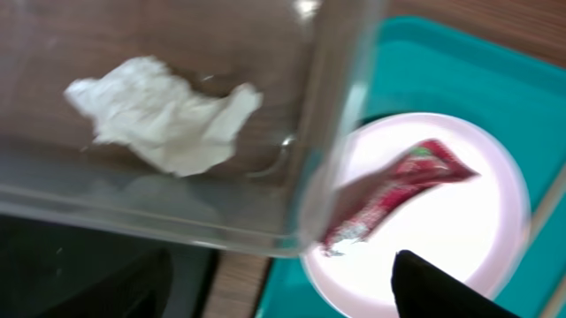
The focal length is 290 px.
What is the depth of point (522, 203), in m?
0.235
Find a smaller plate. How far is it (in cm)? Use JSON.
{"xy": [458, 224], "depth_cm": 25.4}
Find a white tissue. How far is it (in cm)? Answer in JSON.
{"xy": [178, 126], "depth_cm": 19.7}
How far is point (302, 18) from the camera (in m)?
0.229
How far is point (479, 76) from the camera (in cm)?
24.2
